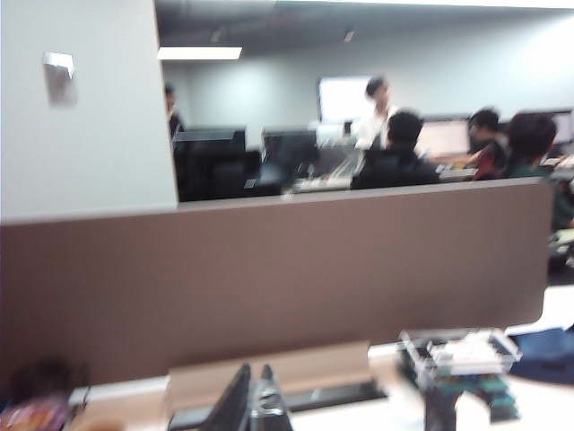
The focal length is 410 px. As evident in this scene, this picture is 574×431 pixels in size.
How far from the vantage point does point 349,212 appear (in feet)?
2.462

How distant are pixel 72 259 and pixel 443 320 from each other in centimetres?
70.4

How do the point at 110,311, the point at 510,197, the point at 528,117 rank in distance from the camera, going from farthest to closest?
the point at 528,117
the point at 510,197
the point at 110,311

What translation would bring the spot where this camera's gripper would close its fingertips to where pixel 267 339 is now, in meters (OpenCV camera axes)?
(-0.042, 0.195, 0.676)

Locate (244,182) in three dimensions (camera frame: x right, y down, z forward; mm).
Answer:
(-279, -188, 2252)

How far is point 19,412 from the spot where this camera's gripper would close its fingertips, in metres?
0.578

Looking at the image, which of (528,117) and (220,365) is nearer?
(220,365)

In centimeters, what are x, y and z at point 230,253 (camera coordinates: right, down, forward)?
(-11.5, 6.6, 72.1)

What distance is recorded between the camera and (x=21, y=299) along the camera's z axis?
0.668m

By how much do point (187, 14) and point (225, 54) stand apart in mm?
570

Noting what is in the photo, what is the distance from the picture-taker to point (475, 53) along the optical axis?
4.741 metres

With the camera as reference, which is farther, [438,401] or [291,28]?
[291,28]

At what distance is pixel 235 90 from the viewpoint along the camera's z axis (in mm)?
4797

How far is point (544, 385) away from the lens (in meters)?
0.718

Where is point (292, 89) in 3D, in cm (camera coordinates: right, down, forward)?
(-2.2, -150.0, 480.4)

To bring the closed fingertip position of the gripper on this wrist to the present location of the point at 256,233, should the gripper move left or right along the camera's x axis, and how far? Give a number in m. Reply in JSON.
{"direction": "left", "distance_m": 0.058}

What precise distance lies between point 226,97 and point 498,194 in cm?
439.8

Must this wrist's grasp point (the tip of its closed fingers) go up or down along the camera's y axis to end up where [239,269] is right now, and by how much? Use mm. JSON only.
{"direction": "down", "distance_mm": 58}

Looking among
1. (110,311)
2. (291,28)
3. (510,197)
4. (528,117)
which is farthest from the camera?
(291,28)

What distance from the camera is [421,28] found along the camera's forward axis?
4.695 metres

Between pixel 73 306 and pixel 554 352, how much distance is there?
83.4 cm

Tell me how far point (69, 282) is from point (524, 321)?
89.6 centimetres

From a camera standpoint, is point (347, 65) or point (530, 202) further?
point (347, 65)

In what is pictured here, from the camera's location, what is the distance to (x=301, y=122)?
4.873m

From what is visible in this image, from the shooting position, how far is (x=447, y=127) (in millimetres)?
4459

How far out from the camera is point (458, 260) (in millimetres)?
817

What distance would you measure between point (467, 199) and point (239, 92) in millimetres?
4370
